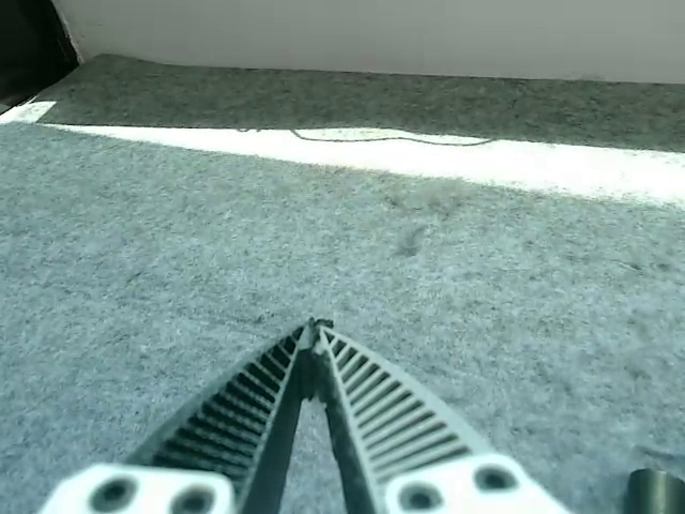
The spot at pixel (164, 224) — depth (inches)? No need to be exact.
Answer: 13 inches.
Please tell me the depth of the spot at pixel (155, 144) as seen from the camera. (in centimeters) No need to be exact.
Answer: 40 centimeters.
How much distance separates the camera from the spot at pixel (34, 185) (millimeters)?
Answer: 373 millimeters.
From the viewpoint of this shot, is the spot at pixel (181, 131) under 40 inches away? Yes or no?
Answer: Yes.
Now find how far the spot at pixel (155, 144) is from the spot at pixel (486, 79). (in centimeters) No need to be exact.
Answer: 29 centimeters.
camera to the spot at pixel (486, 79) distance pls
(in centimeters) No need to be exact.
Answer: 42 centimeters.
